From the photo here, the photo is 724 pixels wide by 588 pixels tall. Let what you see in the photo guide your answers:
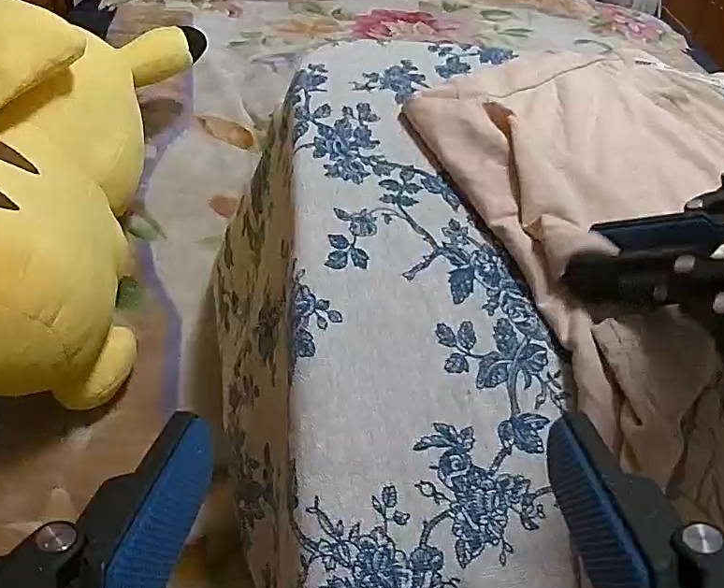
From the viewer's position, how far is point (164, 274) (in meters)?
0.52

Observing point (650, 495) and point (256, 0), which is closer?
point (650, 495)

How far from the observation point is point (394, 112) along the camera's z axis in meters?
0.28

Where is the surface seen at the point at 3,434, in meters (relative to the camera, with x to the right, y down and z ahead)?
(-0.285, 0.112, 0.387)

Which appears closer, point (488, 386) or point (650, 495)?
point (650, 495)

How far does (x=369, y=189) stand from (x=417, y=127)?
0.05 meters

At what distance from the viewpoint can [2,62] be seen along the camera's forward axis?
355 millimetres

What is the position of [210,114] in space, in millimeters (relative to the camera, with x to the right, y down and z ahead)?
(-198, -234, 714)

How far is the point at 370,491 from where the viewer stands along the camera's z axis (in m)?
0.15

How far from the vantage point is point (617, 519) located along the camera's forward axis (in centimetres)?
8.0

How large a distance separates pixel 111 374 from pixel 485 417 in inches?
13.12

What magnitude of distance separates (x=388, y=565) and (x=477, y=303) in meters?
0.10

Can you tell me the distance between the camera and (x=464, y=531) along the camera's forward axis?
0.15 m

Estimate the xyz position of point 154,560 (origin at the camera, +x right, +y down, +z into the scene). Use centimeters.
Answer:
(-3.4, 4.4, 8.3)

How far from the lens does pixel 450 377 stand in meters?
0.18

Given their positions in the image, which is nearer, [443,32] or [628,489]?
[628,489]

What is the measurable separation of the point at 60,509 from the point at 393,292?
12.64 inches

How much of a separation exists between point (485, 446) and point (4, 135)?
41.2 centimetres

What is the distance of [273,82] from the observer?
81.6 centimetres

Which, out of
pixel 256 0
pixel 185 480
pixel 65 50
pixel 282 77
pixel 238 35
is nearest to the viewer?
pixel 185 480

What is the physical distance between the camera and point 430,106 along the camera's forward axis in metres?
0.28

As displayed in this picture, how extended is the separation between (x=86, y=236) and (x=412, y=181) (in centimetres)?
26.6

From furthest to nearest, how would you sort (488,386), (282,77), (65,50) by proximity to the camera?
(282,77)
(65,50)
(488,386)
